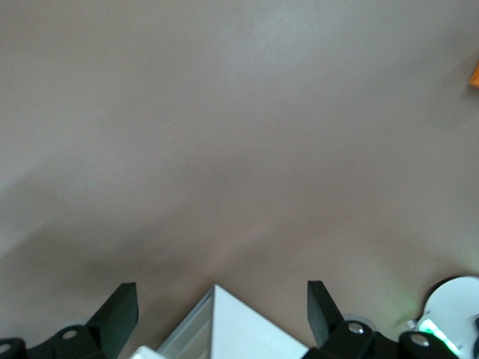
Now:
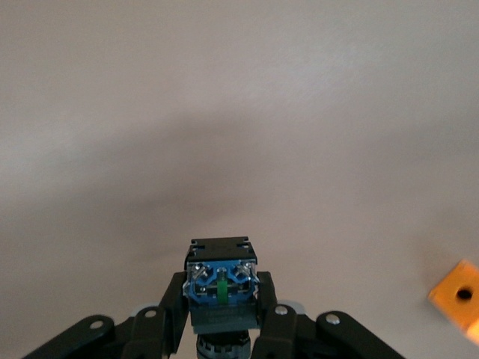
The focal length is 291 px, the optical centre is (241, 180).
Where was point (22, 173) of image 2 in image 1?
[110, 84]
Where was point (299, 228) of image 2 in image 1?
[342, 58]
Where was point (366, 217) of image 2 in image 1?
[395, 30]
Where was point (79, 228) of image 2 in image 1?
[167, 119]
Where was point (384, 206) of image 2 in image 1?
[407, 15]
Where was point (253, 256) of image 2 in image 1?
moved
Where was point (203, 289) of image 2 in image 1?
moved
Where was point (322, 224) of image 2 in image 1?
[361, 48]
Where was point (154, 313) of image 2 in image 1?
on the gripper
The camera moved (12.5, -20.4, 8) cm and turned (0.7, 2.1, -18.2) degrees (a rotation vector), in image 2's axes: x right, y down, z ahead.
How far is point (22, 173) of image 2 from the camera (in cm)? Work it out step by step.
In image 1: (110, 84)
Lens distortion: small
Without the rotation = (110, 84) rotated by (-0.7, -2.1, 18.2) degrees = (134, 48)
Shift in y = 48 - 173 = -125 px
Pixels from centre = 48 - 180 = -132 px
Depth = (focal length * move down - pixels from centre * move ahead) / shift = (291 * (-20.4) - (-132) * 8) / (-125) = (-5936.4 - (-1056)) / (-125) = -4880.4 / (-125) = 39.0 cm
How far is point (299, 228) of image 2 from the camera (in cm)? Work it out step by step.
In image 1: (342, 58)
Lens distortion: small
Without the rotation = (342, 58) rotated by (-0.7, -2.1, 18.2) degrees = (362, 99)
Shift in y = 99 - 228 = -129 px
Pixels from centre = 99 - 180 = -81 px
Depth = (focal length * move down - pixels from centre * move ahead) / shift = (291 * (-20.4) - (-81) * 8) / (-129) = (-5936.4 - (-648)) / (-129) = -5288.4 / (-129) = 41.0 cm
